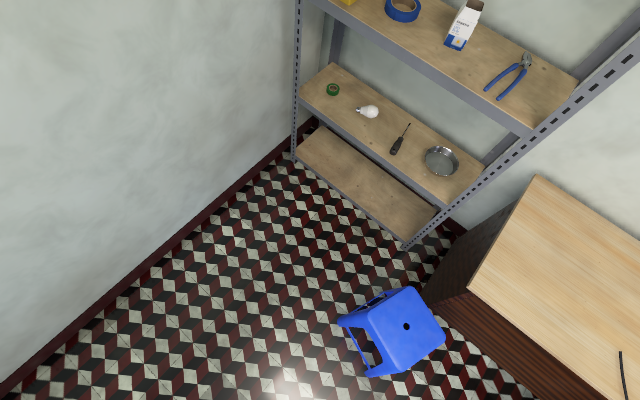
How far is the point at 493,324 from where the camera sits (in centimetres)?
116.5

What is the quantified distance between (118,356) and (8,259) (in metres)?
0.750

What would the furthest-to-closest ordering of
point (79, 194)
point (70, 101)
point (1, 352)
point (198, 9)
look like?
point (1, 352) → point (79, 194) → point (198, 9) → point (70, 101)

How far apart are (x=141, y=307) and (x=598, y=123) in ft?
6.652

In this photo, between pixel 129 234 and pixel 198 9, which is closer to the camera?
pixel 198 9

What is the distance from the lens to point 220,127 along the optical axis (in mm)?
1372

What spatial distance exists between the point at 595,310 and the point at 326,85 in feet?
4.461

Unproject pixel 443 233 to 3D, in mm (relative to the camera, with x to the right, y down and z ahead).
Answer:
(747, 203, 1908)

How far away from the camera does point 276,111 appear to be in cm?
166.6

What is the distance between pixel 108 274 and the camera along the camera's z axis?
1413mm

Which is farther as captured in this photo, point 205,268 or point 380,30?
point 205,268

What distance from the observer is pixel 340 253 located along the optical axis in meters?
1.790

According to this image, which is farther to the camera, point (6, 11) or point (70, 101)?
point (70, 101)

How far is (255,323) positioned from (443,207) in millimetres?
1064

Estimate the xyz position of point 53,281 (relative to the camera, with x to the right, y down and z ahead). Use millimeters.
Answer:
(-988, 302, 1170)

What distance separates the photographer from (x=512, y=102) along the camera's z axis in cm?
89.2

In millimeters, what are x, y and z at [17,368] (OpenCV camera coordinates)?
(-1275, 710, 1330)

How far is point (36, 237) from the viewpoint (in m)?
0.988

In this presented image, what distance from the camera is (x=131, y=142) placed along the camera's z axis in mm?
1044

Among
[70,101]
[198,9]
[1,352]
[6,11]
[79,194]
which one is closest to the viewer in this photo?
[6,11]

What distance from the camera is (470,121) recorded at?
132.6 cm

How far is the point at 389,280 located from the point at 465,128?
2.900 feet

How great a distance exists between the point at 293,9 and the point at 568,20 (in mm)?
922
